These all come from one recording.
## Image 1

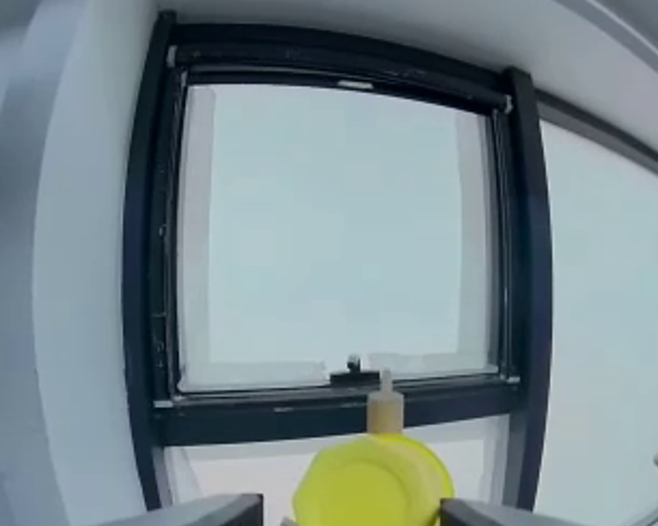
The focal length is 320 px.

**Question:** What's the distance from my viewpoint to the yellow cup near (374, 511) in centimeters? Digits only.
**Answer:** 8.5

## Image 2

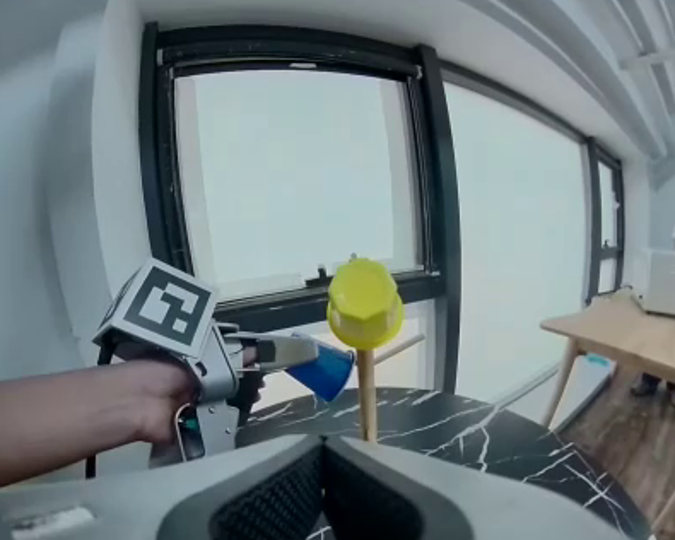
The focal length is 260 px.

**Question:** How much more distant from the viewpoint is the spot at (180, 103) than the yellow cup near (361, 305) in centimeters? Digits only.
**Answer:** 46.5

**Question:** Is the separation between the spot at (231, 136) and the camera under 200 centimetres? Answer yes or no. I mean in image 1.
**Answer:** Yes

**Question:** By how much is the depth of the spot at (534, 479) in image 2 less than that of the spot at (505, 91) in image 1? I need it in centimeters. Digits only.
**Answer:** 57.8

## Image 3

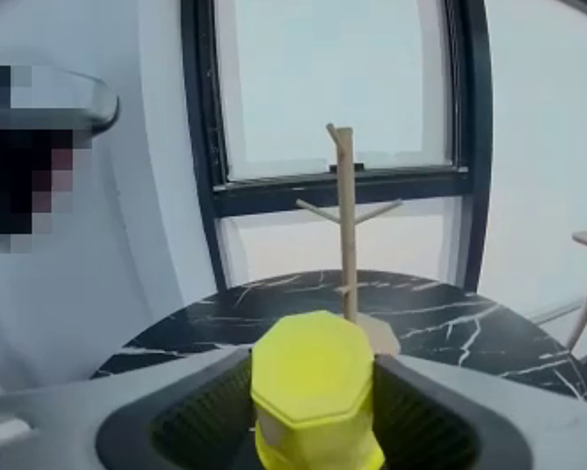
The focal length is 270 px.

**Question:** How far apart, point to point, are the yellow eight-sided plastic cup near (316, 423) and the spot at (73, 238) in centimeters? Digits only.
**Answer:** 69.4

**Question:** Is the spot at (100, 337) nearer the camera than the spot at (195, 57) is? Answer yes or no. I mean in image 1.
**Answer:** Yes

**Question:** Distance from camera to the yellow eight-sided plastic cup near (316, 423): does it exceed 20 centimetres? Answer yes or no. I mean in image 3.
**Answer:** No

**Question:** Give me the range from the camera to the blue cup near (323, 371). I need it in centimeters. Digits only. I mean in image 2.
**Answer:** 26.6

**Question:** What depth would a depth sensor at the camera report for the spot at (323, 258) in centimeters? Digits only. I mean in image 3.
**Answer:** 95.9

